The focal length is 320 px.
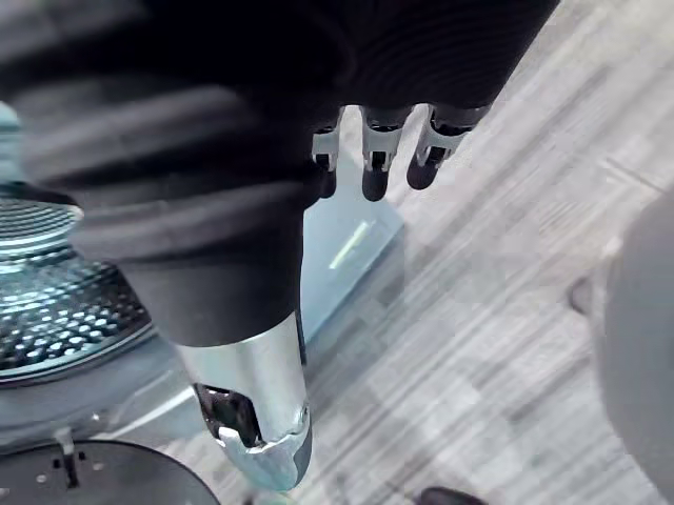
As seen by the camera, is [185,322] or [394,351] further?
[394,351]

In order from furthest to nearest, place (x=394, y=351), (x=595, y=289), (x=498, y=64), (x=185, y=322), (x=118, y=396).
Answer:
(x=394, y=351), (x=595, y=289), (x=118, y=396), (x=498, y=64), (x=185, y=322)

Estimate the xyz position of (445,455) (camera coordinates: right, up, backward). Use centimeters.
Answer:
(19.3, -31.5, -52.4)

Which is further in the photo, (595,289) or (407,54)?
(595,289)

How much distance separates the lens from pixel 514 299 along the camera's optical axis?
20.07 inches

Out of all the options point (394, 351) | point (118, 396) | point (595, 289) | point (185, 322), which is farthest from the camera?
point (394, 351)

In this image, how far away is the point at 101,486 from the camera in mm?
328

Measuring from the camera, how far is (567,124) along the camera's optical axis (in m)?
0.509

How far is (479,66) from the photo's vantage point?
0.080 meters

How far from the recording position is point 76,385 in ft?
1.143

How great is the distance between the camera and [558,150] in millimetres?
510

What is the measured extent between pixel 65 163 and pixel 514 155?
0.629 m

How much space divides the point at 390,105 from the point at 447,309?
20.37 inches

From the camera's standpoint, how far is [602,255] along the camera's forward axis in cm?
46.6

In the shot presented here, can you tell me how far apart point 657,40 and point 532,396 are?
577mm

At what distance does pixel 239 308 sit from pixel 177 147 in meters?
0.030

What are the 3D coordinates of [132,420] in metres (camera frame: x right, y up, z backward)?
(-0.234, -0.186, -0.377)

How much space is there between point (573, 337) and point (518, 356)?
7.9cm

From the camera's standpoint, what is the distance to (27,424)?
0.315 m

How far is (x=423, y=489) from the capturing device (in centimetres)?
53.1

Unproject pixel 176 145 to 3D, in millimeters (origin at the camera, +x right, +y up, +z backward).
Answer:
(-22, 17, -46)
